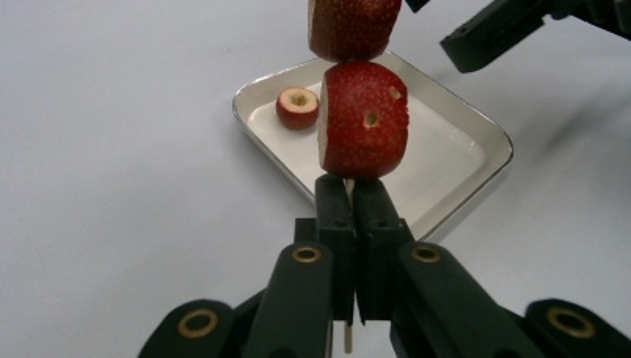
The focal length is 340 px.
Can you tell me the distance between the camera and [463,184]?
0.223m

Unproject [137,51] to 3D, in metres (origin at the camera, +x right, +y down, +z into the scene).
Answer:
(-0.141, -0.101, 0.265)

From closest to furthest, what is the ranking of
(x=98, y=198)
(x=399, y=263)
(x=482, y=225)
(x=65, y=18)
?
(x=399, y=263) < (x=98, y=198) < (x=482, y=225) < (x=65, y=18)

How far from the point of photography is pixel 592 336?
5.3 cm

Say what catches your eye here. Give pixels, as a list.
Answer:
- thin wooden skewer (347, 339)

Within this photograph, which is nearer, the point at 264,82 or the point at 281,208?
the point at 281,208

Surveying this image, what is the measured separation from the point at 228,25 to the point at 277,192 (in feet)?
0.625

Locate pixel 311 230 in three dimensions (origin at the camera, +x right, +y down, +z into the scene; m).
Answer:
(-0.001, 0.013, 0.089)

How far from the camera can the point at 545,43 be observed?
38.2 cm

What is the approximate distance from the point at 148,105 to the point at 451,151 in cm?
21.2

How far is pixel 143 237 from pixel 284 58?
7.33 inches

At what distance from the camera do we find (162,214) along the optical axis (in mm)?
180

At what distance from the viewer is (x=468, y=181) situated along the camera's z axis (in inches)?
8.84

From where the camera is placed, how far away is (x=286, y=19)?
12.97 inches

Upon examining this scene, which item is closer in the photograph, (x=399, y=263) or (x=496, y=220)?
(x=399, y=263)

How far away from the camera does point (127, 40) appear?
0.272 metres

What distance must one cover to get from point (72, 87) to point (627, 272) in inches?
14.56

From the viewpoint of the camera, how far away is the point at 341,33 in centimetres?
9.6
